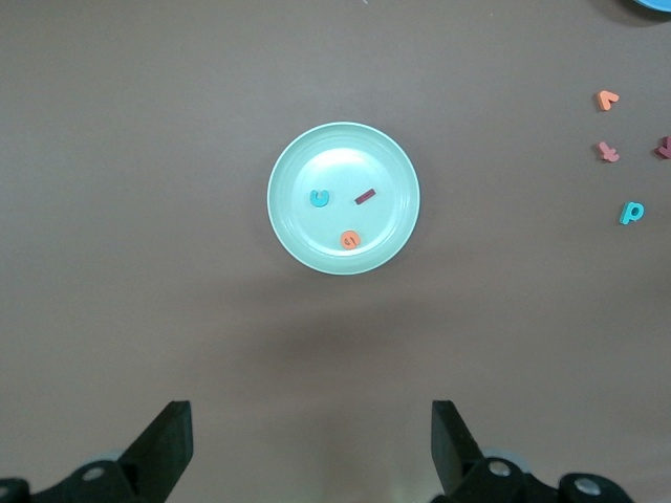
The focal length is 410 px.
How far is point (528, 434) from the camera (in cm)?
62.4
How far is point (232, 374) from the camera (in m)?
0.60
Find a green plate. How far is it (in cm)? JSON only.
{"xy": [315, 158], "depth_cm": 53.5}
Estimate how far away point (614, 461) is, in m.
0.64
